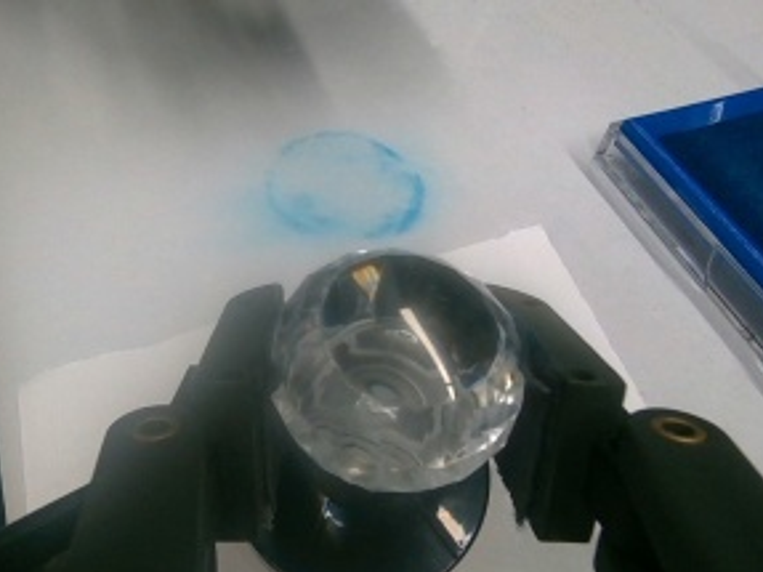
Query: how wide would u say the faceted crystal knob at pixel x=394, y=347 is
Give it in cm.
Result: Just about 3.5cm.
